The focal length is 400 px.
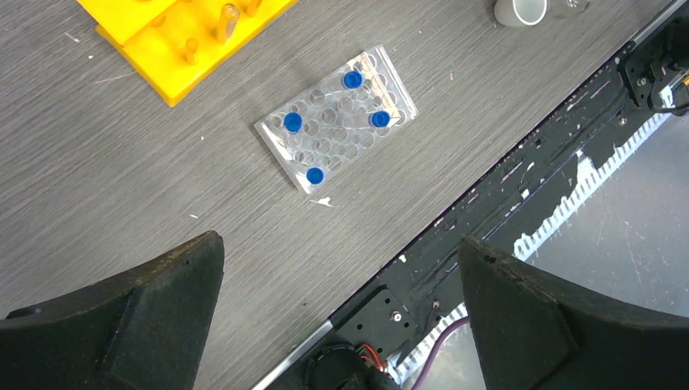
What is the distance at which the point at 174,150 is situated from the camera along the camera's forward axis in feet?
1.11

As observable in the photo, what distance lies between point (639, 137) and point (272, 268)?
520 mm

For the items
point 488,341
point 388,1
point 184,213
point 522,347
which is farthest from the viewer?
point 388,1

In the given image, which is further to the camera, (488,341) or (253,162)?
(253,162)

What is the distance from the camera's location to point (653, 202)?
565mm

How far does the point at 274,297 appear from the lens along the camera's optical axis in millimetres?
389

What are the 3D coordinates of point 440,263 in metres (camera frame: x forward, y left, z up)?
(0.451, -0.110, -0.078)

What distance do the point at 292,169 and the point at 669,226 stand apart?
59.1 cm

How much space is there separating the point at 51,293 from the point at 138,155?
0.13 metres

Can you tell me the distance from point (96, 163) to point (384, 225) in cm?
27.0

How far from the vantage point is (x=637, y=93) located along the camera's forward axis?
513 millimetres

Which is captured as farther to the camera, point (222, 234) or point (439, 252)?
point (439, 252)

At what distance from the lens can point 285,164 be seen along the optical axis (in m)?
0.34

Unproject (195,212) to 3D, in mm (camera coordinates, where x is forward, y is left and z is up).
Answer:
(351, 133, -15)

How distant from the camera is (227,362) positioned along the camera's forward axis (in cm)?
38.2

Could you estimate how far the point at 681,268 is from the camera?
2.004 feet

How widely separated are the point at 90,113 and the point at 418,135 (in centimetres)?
30.0

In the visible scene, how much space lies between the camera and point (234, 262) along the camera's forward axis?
370mm

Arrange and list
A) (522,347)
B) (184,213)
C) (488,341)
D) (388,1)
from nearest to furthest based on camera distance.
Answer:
(522,347), (488,341), (184,213), (388,1)

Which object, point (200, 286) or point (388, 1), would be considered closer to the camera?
point (200, 286)

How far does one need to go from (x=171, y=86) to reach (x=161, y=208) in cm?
10.4

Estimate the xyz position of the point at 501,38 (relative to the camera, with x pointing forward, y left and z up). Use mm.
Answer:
(435, -174, 174)

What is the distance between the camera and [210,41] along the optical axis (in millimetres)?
320
